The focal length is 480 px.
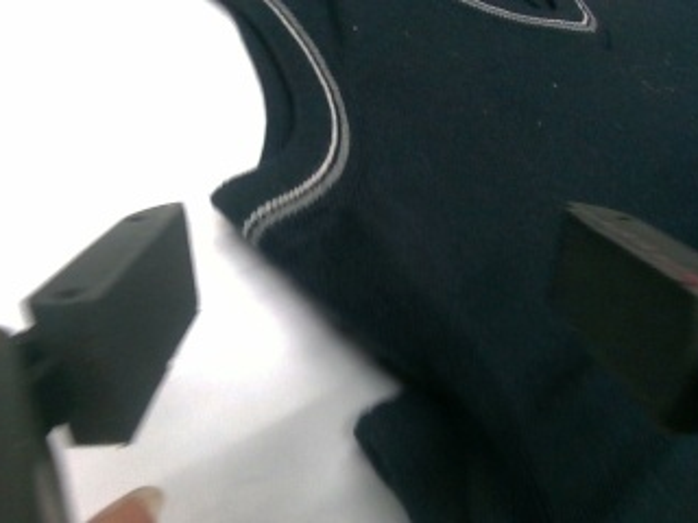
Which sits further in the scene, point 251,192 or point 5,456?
point 251,192

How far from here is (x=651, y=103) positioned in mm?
242

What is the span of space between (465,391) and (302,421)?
46 mm

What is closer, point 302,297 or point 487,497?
point 487,497

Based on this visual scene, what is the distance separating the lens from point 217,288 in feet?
0.494

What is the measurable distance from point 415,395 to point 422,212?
0.069 meters

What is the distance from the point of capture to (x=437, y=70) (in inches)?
9.15

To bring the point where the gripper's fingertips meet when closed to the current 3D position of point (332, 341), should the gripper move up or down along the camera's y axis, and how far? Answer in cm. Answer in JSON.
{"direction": "down", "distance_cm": 2.9}

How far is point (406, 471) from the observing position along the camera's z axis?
11.5 cm

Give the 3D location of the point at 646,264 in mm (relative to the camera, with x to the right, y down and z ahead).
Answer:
(50, 1, 78)

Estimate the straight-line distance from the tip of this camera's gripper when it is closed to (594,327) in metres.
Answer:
0.049

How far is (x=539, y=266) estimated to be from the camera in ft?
0.553

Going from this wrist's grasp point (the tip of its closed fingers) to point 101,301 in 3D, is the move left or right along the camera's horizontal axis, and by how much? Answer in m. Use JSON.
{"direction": "left", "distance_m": 0.042}

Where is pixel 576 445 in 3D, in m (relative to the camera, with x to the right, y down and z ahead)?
(0.060, 0.049, 0.124)

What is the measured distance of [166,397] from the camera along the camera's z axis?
0.129m

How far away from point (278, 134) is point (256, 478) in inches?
4.94

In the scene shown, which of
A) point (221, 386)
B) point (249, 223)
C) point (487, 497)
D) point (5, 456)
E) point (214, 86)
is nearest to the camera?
point (5, 456)

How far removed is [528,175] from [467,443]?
0.120m

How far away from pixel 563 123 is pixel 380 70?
9.0cm

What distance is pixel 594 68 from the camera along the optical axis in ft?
0.839

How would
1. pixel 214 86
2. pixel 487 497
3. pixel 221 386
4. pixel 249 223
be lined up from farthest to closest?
pixel 214 86 > pixel 249 223 > pixel 221 386 > pixel 487 497

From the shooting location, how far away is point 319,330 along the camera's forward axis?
0.485 feet

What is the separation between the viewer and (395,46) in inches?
9.42

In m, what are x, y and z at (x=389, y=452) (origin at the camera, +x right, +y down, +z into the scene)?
(0.011, 0.050, 0.123)

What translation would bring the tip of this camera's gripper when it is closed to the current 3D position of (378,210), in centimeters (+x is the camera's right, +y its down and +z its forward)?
(0.5, -1.4, 6.4)

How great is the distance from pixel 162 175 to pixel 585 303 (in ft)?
0.477

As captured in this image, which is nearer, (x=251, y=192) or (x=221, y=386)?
(x=221, y=386)
